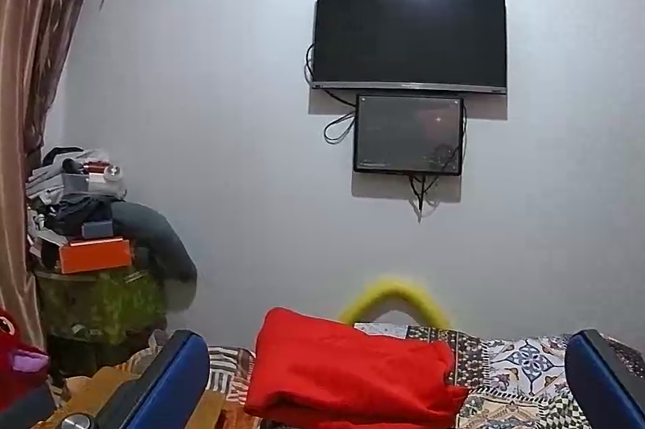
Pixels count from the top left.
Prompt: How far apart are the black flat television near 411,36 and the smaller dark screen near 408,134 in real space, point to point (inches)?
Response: The segment joining the black flat television near 411,36 and the smaller dark screen near 408,134 has a length of 14.9 inches.

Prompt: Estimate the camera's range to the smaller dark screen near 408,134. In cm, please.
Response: Along the camera's viewing axis, the smaller dark screen near 408,134 is 155.1 centimetres out.

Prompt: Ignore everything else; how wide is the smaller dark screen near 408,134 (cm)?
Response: In reality, the smaller dark screen near 408,134 is 39.3 centimetres wide.

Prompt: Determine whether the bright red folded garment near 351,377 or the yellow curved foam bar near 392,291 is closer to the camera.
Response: In the depth comparison of the bright red folded garment near 351,377 and the yellow curved foam bar near 392,291, the closer one is the bright red folded garment.

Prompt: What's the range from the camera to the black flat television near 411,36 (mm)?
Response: From the viewpoint of this photo, the black flat television near 411,36 is 1522 millimetres away.

